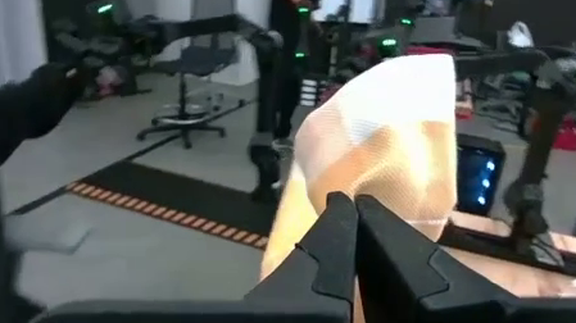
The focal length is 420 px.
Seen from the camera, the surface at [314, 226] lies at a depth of nine centimetres.
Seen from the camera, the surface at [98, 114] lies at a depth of three hundred seventy-seven centimetres.
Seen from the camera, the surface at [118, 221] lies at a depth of two hundred twenty-six centimetres.
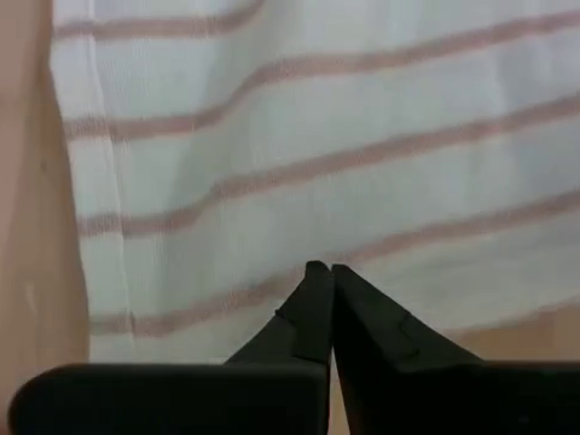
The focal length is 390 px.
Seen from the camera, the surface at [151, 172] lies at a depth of fourteen centimetres.
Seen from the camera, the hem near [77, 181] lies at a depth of thirteen centimetres.
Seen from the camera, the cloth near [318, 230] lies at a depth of thirteen centimetres.
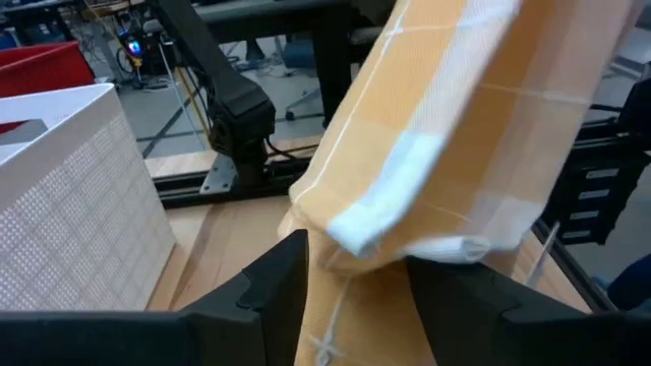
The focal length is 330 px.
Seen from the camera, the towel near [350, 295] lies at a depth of eleven centimetres.
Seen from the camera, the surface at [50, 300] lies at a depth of twenty-five centimetres.
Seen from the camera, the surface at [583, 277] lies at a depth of thirty-four centimetres.
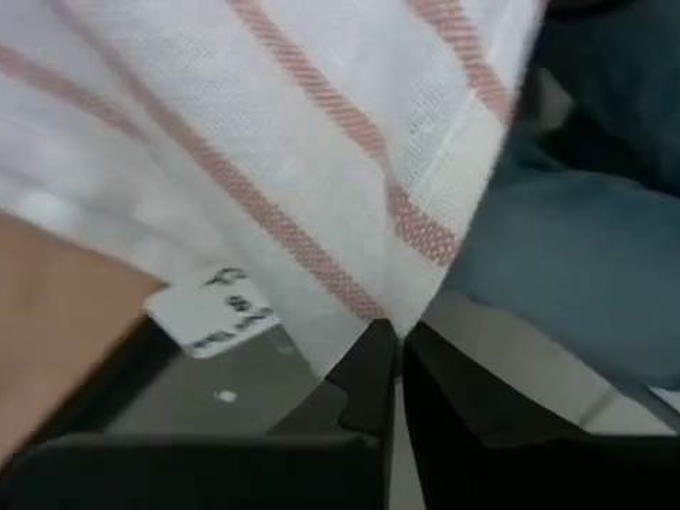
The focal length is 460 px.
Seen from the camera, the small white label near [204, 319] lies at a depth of sixteen centimetres.
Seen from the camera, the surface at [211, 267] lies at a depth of sixteen centimetres.
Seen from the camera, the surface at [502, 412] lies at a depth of six centimetres.
